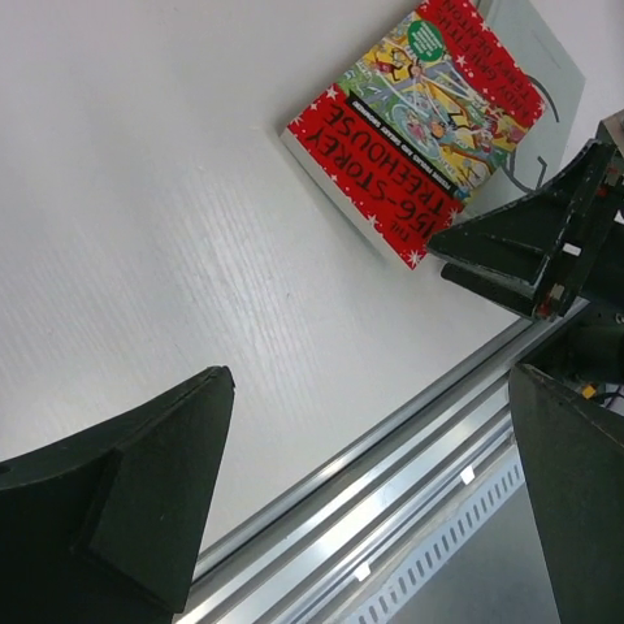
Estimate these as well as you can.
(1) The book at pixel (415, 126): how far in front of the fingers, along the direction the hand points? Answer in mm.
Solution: 263 mm
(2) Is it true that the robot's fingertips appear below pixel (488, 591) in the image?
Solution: no
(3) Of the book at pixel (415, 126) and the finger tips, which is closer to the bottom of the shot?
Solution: the finger tips
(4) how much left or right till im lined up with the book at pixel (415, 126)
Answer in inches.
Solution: right: 1.3 in
